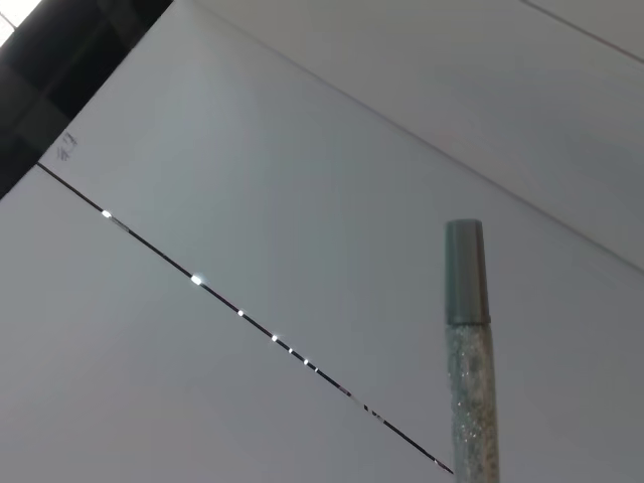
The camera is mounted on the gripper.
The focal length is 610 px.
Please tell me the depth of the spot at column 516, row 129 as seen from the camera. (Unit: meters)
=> That's 0.696 meters.
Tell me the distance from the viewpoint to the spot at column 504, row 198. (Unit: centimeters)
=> 86.9 centimeters.
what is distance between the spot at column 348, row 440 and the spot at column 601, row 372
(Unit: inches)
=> About 13.4 inches, straight-line.
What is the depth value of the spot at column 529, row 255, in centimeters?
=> Around 84.4 centimeters.
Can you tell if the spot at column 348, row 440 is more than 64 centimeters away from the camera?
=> Yes.
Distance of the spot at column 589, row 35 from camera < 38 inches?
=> Yes.
